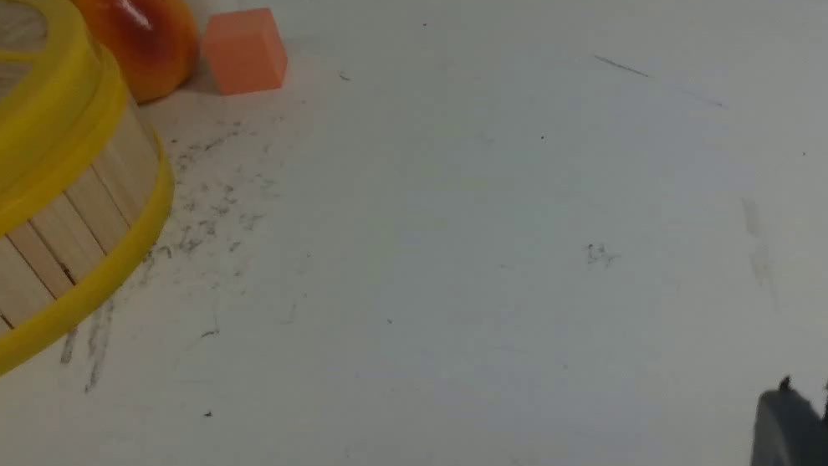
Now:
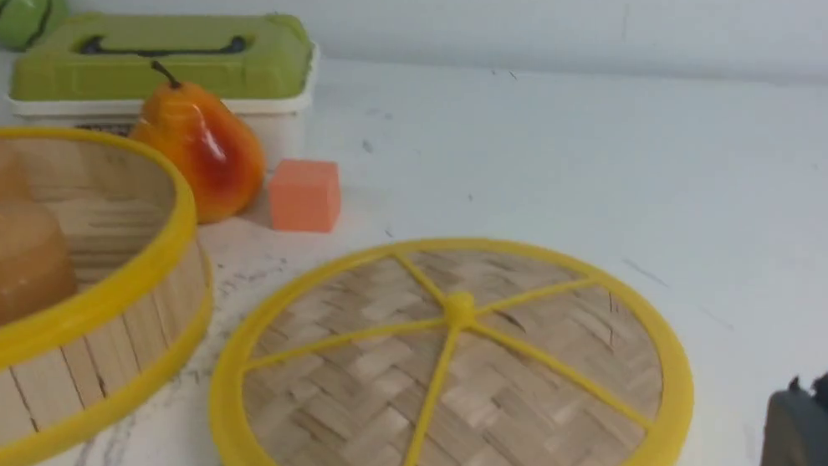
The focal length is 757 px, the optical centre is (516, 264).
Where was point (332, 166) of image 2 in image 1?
[264, 12]
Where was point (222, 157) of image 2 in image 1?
[145, 23]
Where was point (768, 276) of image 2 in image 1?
[755, 45]
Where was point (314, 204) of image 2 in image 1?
[255, 59]
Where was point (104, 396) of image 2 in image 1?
[74, 284]
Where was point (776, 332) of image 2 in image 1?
[770, 99]
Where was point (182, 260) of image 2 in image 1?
[120, 130]
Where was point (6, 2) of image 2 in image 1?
out of view
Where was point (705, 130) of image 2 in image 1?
out of view
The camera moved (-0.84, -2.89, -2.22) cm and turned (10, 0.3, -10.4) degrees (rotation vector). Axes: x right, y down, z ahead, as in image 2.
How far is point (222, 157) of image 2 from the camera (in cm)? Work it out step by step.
Same point in image 1: (145, 23)
Lens distortion: small
Without the rotation = (145, 23) rotated by (-10, -0.3, 10.4) degrees = (193, 102)
Disparity in y = 102 - 157 = -55 px
Pixels from centre = 102 - 264 = -162 px
Depth = (focal length · move down - pixels from centre · move ahead) / disparity = (757 · (-2.89) - (-162) · (-2.22)) / (-55) = (-2187.73 - 359.64) / (-55) = -2547.37 / (-55) = 46.3 cm
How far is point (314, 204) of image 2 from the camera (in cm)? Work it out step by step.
Same point in image 1: (255, 59)
Lens distortion: small
Without the rotation = (255, 59) rotated by (-10, -0.3, 10.4) degrees = (288, 153)
Disparity in y = 153 - 204 = -51 px
Pixels from centre = 153 - 264 = -111 px
Depth = (focal length · move down - pixels from centre · move ahead) / disparity = (757 · (-2.89) - (-111) · (-2.22)) / (-51) = (-2187.73 - 246.42) / (-51) = -2434.15 / (-51) = 47.7 cm
